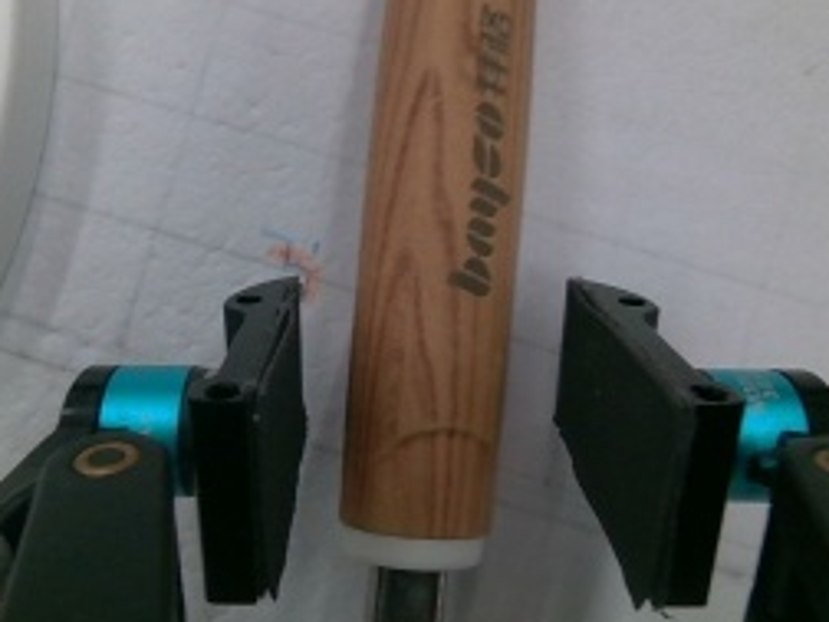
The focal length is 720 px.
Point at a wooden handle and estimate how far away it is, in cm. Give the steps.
Pixel: (439, 238)
Edge pixels: (367, 214), (518, 228)
Apparent size = √((518 − 367)² + (228 − 214)²) = 152 px
Real size ≈ 2.0 cm
Depth = focal length × real size ÷ apparent size = 720 × 2.0 ÷ 152 = 9.5 cm
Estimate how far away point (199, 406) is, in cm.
6.8
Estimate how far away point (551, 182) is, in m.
0.115
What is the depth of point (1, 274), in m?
0.116
